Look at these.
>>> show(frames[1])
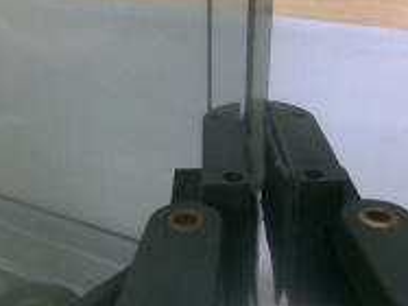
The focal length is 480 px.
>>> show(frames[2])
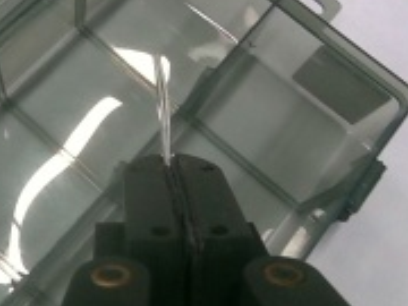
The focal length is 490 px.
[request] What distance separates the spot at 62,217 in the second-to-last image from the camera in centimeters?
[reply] That's 16.3 centimetres.
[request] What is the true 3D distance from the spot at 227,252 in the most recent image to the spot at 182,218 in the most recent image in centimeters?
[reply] Around 1.2 centimetres, point to point.
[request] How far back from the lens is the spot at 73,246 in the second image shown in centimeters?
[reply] The camera is 18.7 centimetres from the spot at 73,246 in the second image shown.
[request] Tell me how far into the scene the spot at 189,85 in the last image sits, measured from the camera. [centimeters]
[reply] 22.2 centimetres or so.
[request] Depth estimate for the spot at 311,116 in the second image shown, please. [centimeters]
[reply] 23.3 centimetres from the camera.
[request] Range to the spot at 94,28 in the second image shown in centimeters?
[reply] Maybe 21.6 centimetres.
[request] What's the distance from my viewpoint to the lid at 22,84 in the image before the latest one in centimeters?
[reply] Depth: 14.4 centimetres.
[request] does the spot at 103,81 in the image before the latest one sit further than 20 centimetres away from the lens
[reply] No
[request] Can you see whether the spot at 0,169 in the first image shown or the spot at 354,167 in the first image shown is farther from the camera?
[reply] Probably the spot at 354,167 in the first image shown.
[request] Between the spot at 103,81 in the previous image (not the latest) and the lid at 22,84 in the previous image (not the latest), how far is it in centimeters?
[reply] About 3.7 centimetres apart.
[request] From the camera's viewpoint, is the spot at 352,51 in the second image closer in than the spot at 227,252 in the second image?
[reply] No
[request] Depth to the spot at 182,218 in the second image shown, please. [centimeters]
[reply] I'd estimate 8.7 centimetres.
